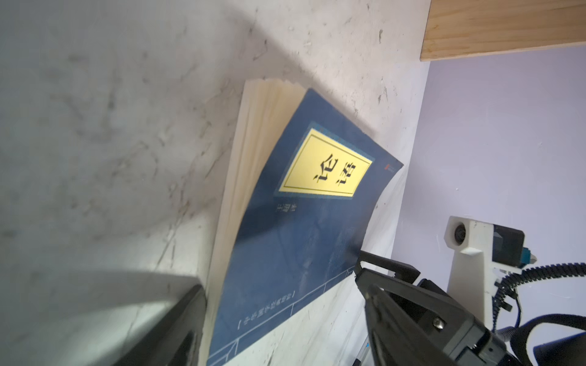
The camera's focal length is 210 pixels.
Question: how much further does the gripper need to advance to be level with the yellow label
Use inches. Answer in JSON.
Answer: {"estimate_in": 2.2}

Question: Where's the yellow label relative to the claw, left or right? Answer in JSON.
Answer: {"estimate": "right"}

